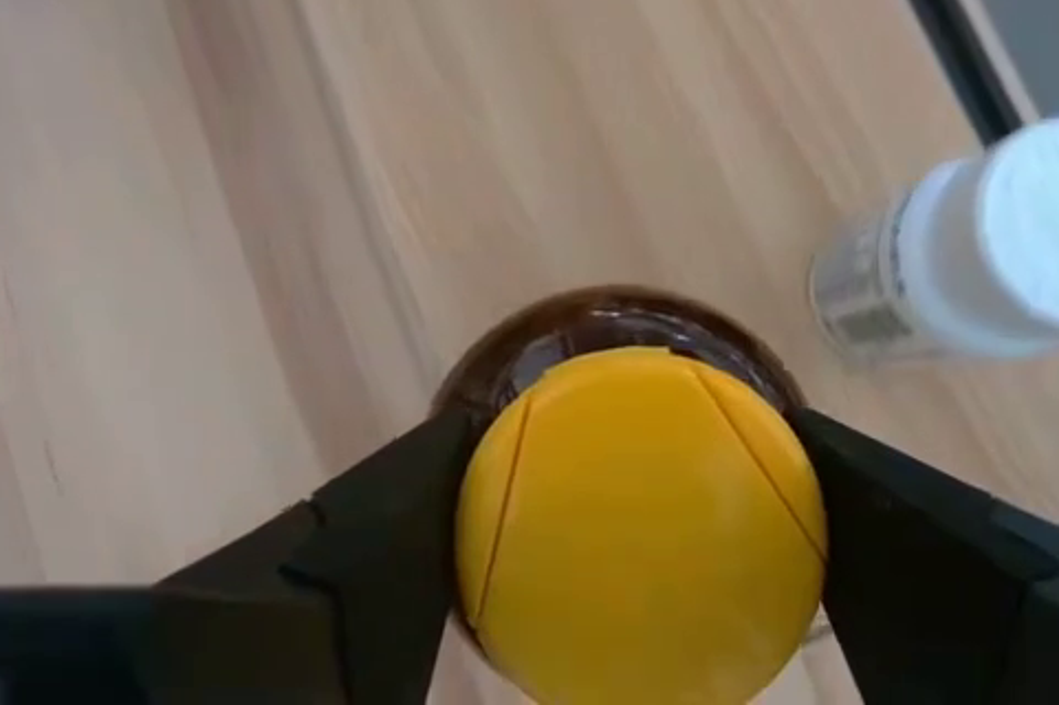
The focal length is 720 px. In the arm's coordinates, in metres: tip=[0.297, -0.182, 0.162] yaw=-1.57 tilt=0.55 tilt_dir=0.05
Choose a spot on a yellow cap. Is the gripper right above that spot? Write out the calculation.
Yellow cap: pixel (643, 521)
Spot straight below the gripper: (635, 434)
Error right in the image ≈ -0.001 m
Error up in the image ≈ -0.010 m
Image right, in the arm's axes = (cos(yaw), sin(yaw)) = (cos(-1.57), sin(-1.57)) = (0.001, -1.000)
Image up, in the arm's axes = (-sin(yaw), cos(yaw)) = (1.000, 0.001)
Move = error right * image right + error up * image up = -0.001 * (0.001, -1.000) + (-0.010) * (1.000, 0.001) = (-0.010, 0.001) m
Goal = tip + move = (0.297, -0.182) + (-0.010, 0.001) = (0.287, -0.181) m
Length of the move = sqrt((-0.010)^2 + 0.001^2) = 0.010 m
Lined up (within 0.02 m)? 0.010 < 0.02, so yes
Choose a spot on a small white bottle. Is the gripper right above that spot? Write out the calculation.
Small white bottle: pixel (1024, 256)
Spot straight below the gripper: (635, 434)
Error right in the image ≈ 0.078 m
Error up in the image ≈ 0.035 m
Image right, in the arm's axes = (cos(yaw), sin(yaw)) = (cos(-1.57), sin(-1.57)) = (0.001, -1.000)
Image up, in the arm's axes = (-sin(yaw), cos(yaw)) = (1.000, 0.001)
Move = error right * image right + error up * image up = 0.078 * (0.001, -1.000) + 0.035 * (1.000, 0.001) = (0.035, -0.078) m
Goal = tip + move = (0.297, -0.182) + (0.035, -0.078) = (0.332, -0.260) m
Length of the move = sqrt(0.035^2 + (-0.078)^2) = 0.085 m
Lined up (within 0.02 m)? 0.085 >= 0.02, so no
